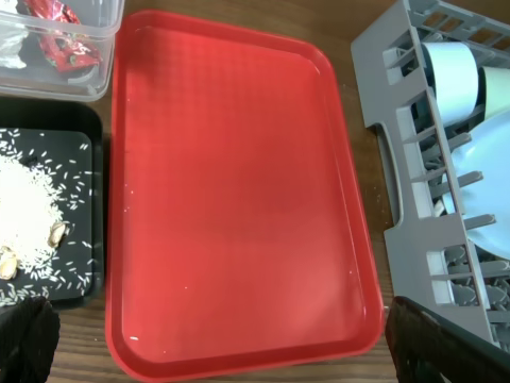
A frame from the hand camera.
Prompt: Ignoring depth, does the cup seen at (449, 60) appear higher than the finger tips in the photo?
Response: Yes

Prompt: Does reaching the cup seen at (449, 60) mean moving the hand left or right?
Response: Right

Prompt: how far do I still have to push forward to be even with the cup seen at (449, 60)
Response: 35.8 centimetres

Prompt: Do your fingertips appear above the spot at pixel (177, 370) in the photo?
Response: Yes

